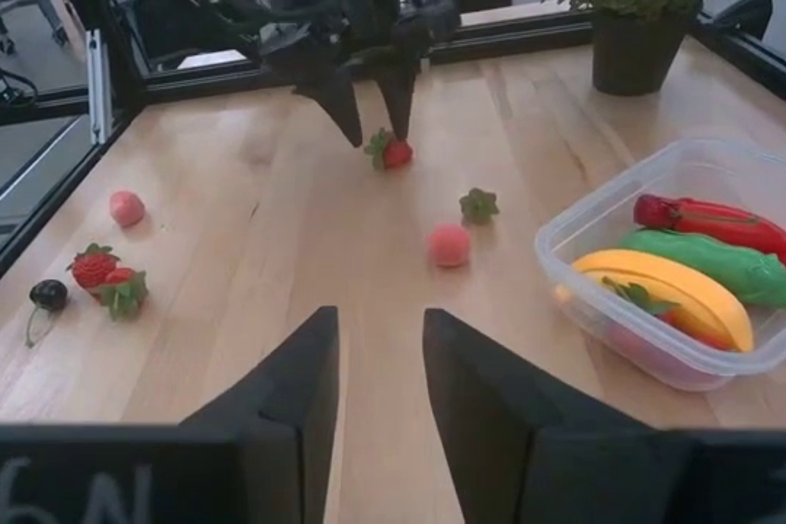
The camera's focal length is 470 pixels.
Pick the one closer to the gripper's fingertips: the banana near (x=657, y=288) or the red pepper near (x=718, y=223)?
The banana.
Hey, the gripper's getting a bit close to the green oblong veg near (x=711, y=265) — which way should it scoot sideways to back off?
Left.
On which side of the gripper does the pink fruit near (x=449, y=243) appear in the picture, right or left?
Right.
